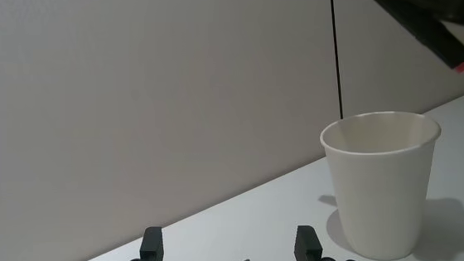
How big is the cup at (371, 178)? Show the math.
Actual size ~ 12.8 cm
Opposite edges: (356, 251), (385, 112)
Apparent size = sqrt((385 - 356)**2 + (251 - 112)**2) = 142 px
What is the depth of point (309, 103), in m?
0.460
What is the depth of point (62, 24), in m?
0.312
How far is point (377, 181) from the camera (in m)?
0.247
